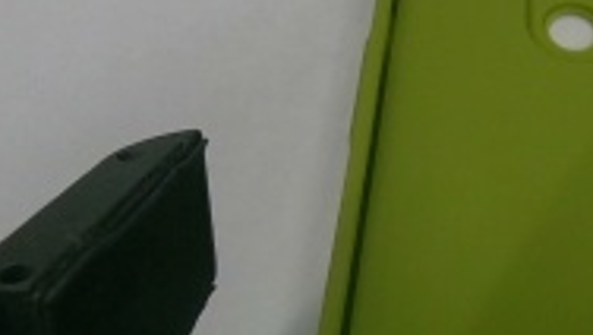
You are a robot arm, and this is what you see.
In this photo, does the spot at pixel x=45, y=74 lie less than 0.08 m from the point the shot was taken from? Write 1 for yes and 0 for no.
0
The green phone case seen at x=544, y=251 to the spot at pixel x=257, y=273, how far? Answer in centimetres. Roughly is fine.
approx 6 cm
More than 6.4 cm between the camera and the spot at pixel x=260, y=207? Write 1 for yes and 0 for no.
1
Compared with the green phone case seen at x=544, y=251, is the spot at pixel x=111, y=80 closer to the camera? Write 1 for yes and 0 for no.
0
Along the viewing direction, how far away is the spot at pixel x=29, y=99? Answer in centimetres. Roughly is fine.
17 cm from the camera.
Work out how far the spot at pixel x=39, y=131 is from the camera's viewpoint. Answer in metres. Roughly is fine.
0.17 m from the camera.
